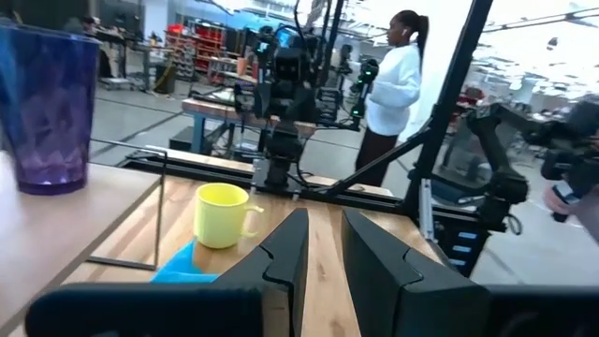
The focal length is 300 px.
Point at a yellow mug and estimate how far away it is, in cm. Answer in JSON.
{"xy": [223, 207], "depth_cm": 48.3}
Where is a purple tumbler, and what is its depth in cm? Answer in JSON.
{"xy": [49, 57], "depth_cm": 26.2}
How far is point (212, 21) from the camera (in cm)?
500.7
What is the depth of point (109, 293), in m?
0.035
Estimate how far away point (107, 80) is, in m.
5.240
